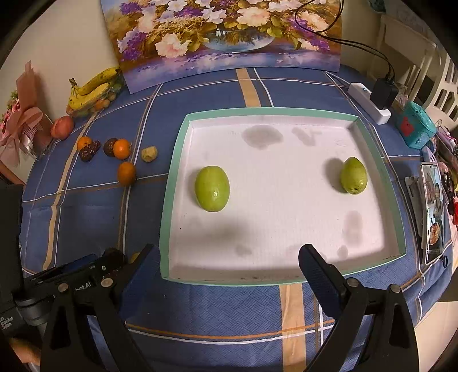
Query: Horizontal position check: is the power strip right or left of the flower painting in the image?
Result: right
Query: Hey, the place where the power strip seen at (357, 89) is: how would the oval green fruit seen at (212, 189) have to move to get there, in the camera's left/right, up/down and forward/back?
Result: right by 12.0in, up by 9.1in, forward by 3.1in
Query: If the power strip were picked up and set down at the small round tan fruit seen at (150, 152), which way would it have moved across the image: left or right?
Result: left
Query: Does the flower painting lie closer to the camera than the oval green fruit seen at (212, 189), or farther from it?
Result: farther
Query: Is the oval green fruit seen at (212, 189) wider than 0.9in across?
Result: yes
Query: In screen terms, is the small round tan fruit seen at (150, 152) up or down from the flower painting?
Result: down
